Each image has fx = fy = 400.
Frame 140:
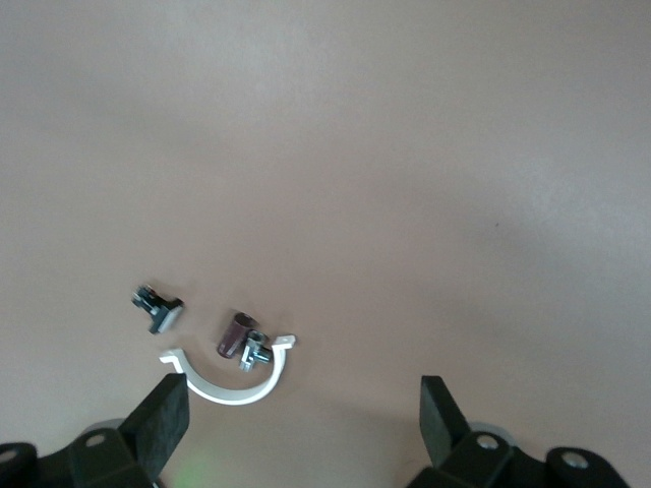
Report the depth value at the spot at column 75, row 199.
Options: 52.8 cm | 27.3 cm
52.8 cm
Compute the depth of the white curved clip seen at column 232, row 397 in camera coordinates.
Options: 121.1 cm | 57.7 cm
57.7 cm
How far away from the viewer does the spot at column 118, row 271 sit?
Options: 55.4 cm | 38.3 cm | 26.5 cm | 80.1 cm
55.4 cm
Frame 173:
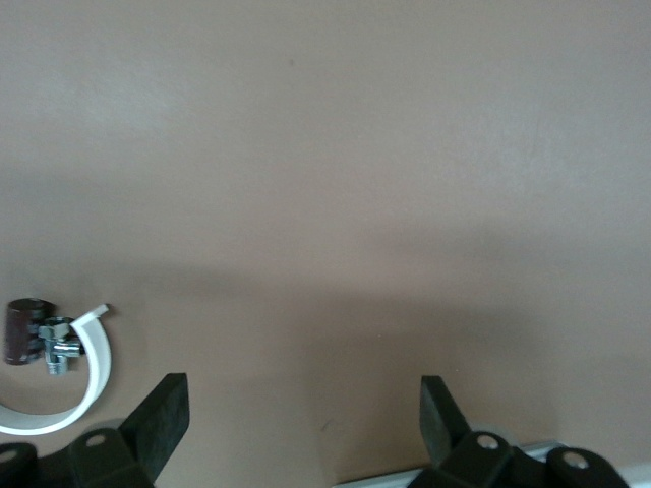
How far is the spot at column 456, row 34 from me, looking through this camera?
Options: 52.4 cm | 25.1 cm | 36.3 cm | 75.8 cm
36.3 cm
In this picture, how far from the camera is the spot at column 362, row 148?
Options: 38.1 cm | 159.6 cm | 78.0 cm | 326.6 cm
38.1 cm
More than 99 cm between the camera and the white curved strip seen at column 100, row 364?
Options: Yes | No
No
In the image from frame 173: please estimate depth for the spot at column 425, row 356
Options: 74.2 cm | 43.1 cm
43.1 cm
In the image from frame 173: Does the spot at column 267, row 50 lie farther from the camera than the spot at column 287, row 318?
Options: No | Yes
No
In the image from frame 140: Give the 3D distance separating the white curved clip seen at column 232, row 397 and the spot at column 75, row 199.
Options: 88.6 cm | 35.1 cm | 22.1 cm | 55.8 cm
35.1 cm
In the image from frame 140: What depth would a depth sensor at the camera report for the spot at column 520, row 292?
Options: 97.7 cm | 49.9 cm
49.9 cm
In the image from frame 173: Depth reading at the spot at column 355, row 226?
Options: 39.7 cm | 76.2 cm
39.7 cm
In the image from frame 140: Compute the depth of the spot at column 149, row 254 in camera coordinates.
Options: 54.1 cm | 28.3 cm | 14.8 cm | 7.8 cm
54.1 cm
